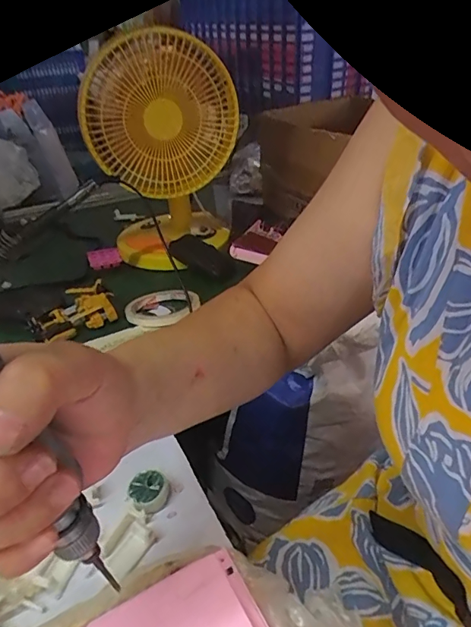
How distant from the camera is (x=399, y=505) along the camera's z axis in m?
0.418

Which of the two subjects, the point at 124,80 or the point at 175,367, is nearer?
the point at 175,367

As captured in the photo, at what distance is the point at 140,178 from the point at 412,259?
1.601 feet

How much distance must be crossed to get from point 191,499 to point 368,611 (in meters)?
0.170

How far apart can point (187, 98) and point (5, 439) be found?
59.1 cm

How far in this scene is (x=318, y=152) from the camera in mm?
801

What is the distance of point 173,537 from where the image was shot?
36.5 centimetres

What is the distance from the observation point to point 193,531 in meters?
0.369

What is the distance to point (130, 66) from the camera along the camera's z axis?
60.6 centimetres

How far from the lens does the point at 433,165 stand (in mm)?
247

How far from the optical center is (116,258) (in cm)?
78.1

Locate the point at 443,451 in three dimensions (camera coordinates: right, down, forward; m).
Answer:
(0.112, 0.074, 0.246)

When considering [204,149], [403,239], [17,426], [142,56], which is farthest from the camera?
[204,149]

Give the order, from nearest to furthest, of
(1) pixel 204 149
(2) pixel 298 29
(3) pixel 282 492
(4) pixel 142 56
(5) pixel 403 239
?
(5) pixel 403 239 → (4) pixel 142 56 → (1) pixel 204 149 → (3) pixel 282 492 → (2) pixel 298 29

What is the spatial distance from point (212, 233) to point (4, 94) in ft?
5.180

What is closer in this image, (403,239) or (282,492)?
(403,239)

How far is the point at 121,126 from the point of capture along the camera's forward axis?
0.630m

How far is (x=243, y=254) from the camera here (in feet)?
2.195

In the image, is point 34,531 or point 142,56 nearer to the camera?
point 34,531

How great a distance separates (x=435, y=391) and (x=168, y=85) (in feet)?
1.806

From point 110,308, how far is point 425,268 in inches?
16.83

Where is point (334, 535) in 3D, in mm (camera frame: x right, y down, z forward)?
(91, 204, 421)

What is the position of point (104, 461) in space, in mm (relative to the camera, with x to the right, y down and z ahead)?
(-64, 72, 222)
